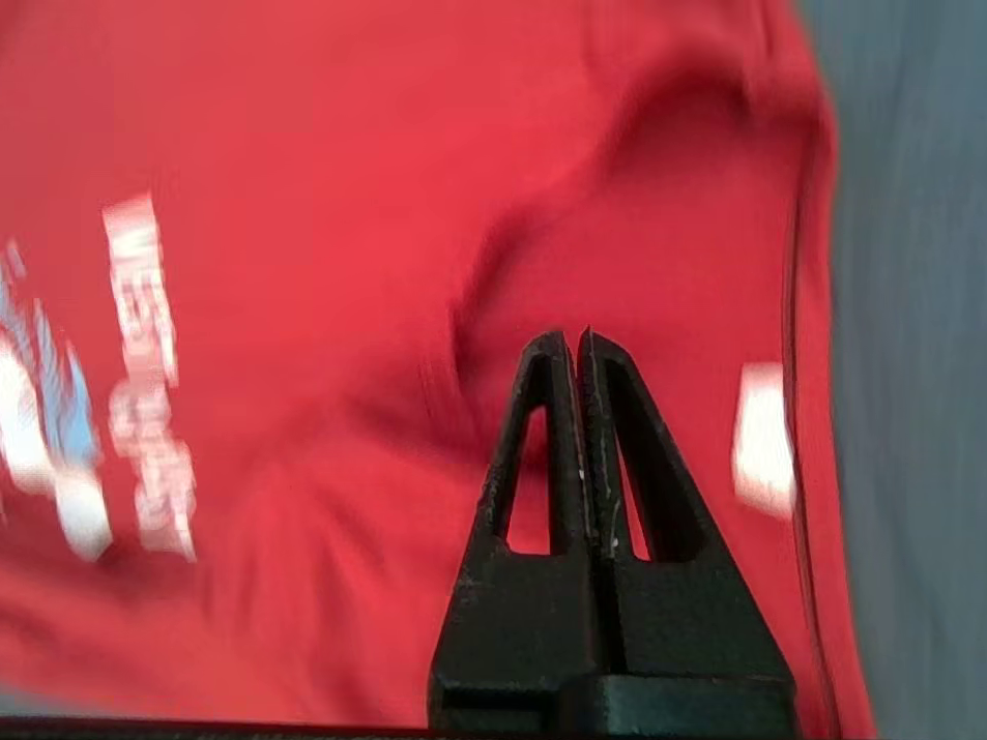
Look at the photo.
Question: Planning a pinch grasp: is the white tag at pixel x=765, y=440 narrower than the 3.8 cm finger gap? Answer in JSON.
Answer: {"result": true}

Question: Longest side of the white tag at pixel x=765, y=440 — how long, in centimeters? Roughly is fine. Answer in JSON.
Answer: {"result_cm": 4}

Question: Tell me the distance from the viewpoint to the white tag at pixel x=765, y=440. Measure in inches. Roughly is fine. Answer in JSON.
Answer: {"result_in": 7}

